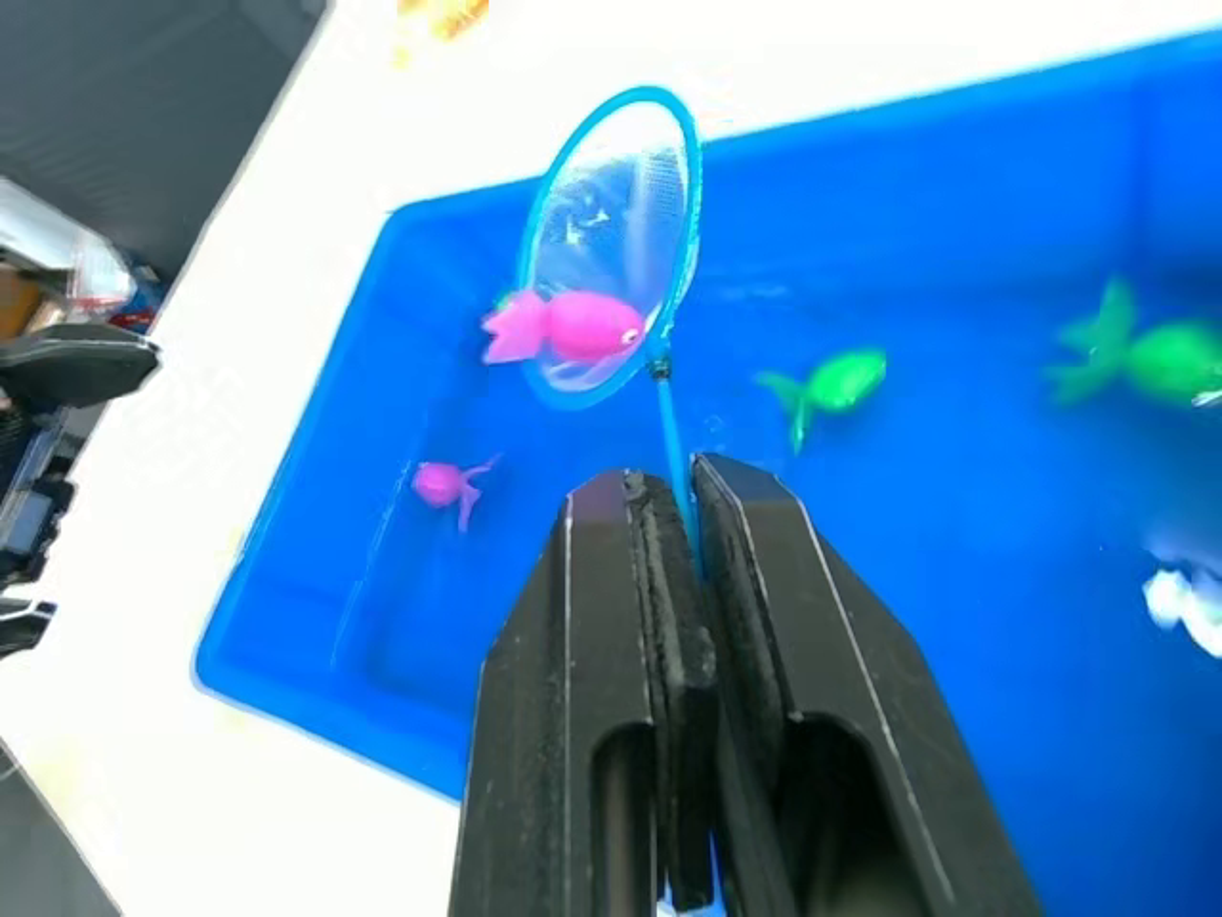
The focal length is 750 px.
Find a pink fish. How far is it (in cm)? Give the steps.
Position in the image: (587, 325)
Edges: (562, 292), (563, 359)
Size in the image = sqrt((563 - 562)^2 + (359 - 292)^2) = 67 px
True size: about 1.7 cm
Distance = focal length * true size / size in the image = 750 * 1.7 / 67 = 19.0 cm
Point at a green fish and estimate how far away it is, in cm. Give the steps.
Position in the image: (842, 381)
Edges: (785, 409), (884, 357)
Size in the image = sqrt((884 - 785)^2 + (409 - 357)^2) = 112 px
True size: about 3.2 cm
Distance = focal length * true size / size in the image = 750 * 3.2 / 112 = 21.4 cm
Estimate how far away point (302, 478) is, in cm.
27.4
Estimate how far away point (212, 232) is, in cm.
64.0
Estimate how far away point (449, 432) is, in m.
0.314
